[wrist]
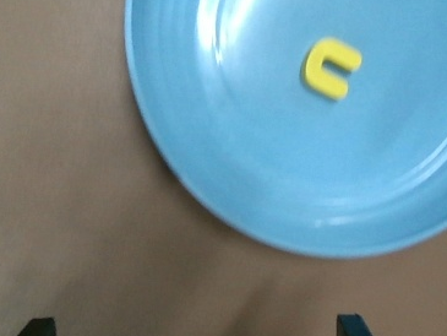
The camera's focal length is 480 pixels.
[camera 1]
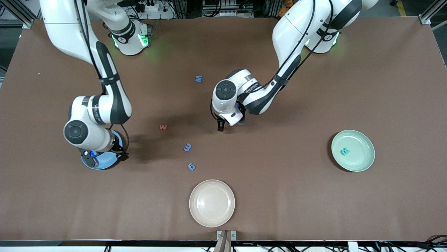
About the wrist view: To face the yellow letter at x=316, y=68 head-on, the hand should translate 5.1 cm to the right and 9.0 cm up.
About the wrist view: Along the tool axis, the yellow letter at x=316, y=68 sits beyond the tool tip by 6.2 cm.
